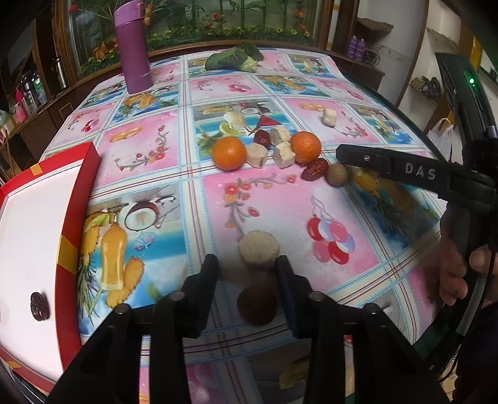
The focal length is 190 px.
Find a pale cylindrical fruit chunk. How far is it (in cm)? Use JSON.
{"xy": [258, 246], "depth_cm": 12.6}
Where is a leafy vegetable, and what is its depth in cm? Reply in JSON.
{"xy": [233, 57], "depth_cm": 32.6}
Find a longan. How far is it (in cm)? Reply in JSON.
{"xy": [337, 175], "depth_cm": 15.8}
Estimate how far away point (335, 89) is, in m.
0.34
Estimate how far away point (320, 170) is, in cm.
16.3
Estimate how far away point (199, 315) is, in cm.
7.2
